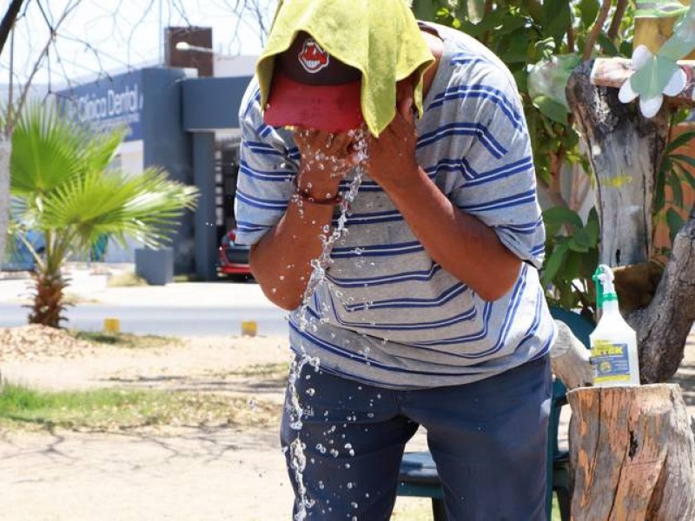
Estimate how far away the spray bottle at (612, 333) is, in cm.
500.4
